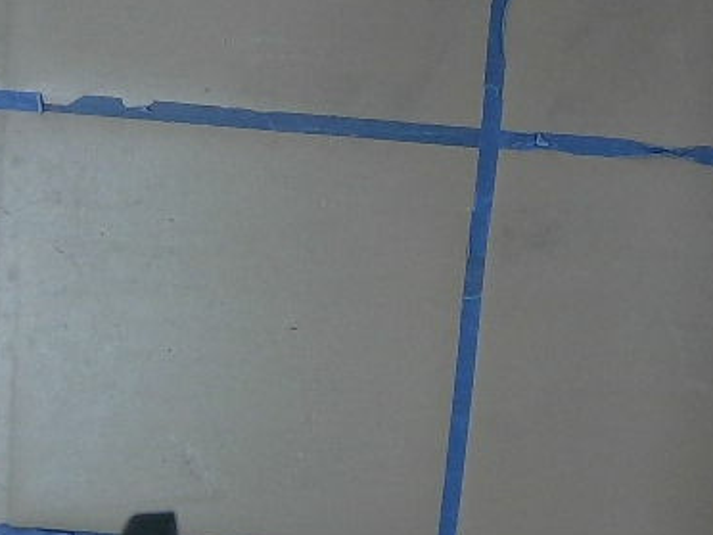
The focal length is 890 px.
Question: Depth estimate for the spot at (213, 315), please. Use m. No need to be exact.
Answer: 0.47m

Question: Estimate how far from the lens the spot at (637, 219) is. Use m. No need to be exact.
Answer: 0.46m

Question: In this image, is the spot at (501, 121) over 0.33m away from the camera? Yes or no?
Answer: Yes

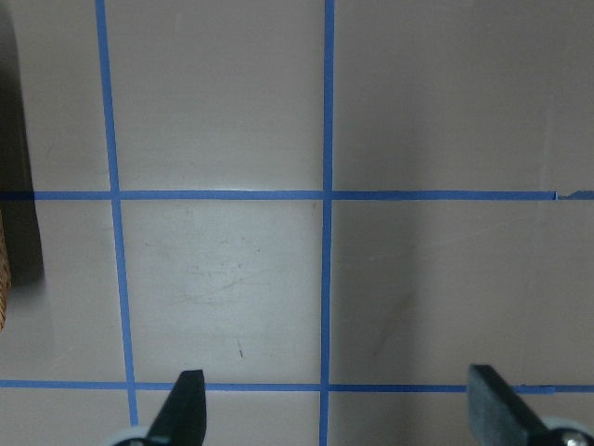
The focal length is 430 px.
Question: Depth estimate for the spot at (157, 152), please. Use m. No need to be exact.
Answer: 0.47m

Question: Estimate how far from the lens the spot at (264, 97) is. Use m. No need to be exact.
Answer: 0.46m

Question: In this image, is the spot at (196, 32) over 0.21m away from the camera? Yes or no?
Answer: Yes

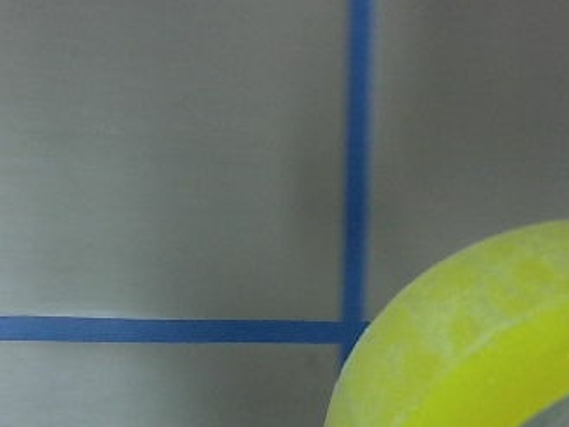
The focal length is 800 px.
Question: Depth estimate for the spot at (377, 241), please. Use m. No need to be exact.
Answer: 0.33m

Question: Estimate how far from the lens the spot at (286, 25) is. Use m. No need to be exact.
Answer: 0.32m

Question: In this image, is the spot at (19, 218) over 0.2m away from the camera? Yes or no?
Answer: Yes

